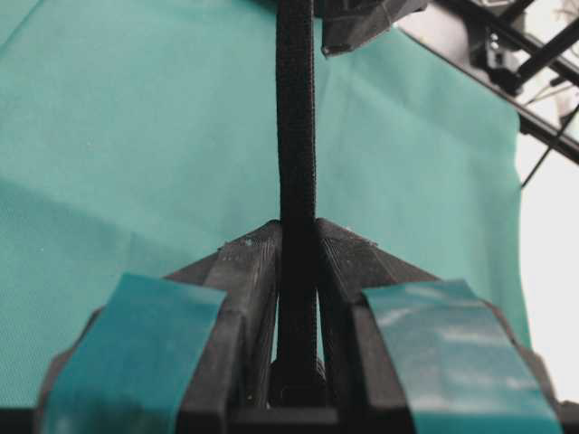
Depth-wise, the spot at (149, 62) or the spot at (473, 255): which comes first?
Checking the spot at (149, 62) against the spot at (473, 255), the one with less depth is the spot at (149, 62).
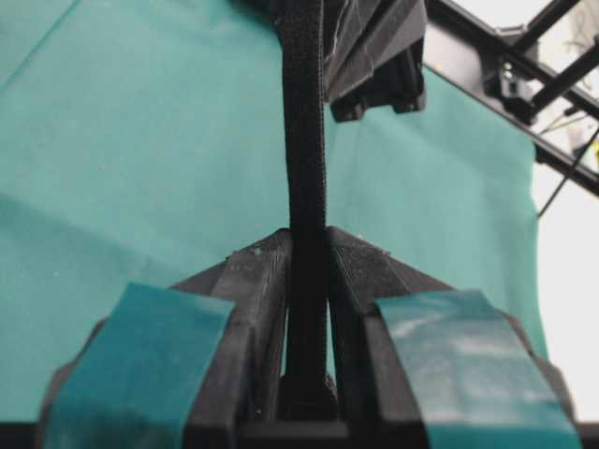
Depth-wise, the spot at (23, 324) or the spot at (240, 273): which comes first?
Checking the spot at (23, 324) against the spot at (240, 273), the one with less depth is the spot at (240, 273).
